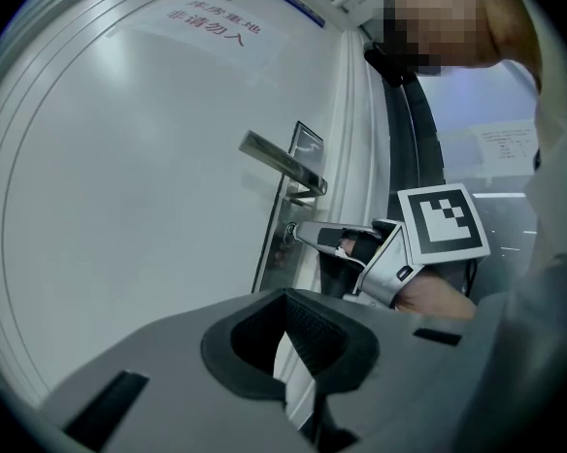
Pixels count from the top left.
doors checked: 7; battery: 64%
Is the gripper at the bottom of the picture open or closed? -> Open
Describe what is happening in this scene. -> A person is using a hand-held gripper device with a black-and-white square marker on it, holding it up to the lock area of a large white door. The door has a metal lever handle and red Chinese lettering near the top. Part of another gripper fills the bottom of the view, and the person's face is blurred out.
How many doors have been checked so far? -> 7 doors
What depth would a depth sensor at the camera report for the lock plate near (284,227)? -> 22.5 cm.
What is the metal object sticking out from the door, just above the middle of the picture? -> A door handle
